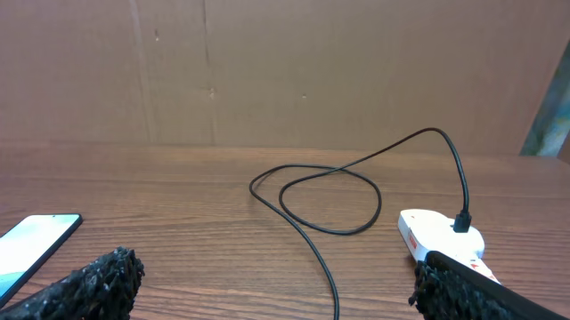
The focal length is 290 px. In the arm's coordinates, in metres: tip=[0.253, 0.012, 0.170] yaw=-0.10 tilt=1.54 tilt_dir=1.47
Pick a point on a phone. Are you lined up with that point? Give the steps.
Phone: at (32, 240)
Going straight down, the gripper lands: below the picture
Offset right in the picture ~ -0.306 m
Offset up in the picture ~ 0.199 m
Picture right, in the arm's axes = (cos(yaw), sin(yaw)) = (cos(-0.10), sin(-0.10)) = (0.995, -0.100)
Picture up, in the arm's axes = (-sin(yaw), cos(yaw)) = (0.100, 0.995)
Move = offset right * picture right + offset up * picture up = -0.306 * (0.995, -0.100) + 0.199 * (0.100, 0.995) = (-0.285, 0.229) m
Goal = tip + move = (0.253, 0.012) + (-0.285, 0.229) = (-0.032, 0.241) m
Length of the move = sqrt((-0.285)**2 + 0.229**2) = 0.366 m
Lined up (within 0.02 m)? 0.366 >= 0.02, so no
